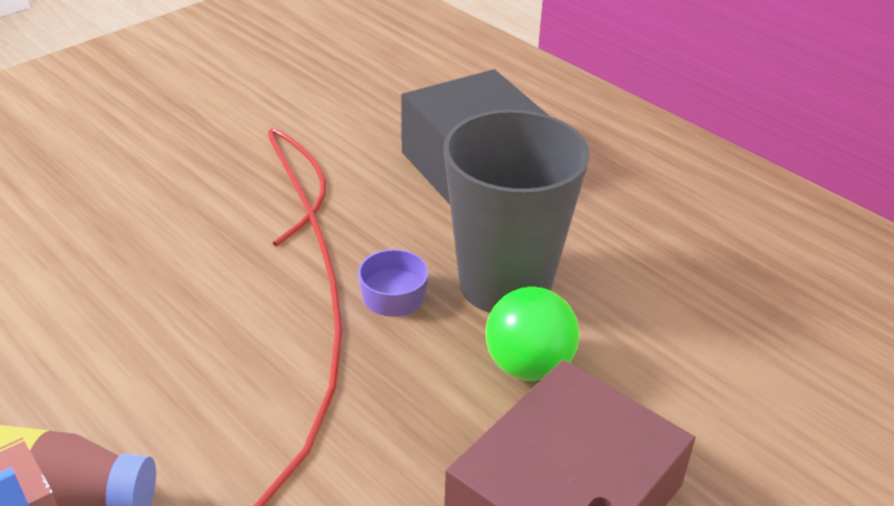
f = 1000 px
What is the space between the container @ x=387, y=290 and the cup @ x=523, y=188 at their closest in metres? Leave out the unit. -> 0.019
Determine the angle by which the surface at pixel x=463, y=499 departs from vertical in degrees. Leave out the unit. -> 0
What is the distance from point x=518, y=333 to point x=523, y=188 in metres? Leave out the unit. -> 0.121
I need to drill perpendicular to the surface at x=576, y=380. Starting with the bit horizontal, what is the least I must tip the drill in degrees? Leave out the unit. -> 90
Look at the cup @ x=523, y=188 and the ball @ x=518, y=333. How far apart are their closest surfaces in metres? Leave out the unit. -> 0.013
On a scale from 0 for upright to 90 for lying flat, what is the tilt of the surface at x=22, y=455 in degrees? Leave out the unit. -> 90
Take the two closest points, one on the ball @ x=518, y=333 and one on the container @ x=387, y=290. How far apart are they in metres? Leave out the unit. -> 0.053
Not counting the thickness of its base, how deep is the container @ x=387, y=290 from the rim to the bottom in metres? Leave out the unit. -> 0.015
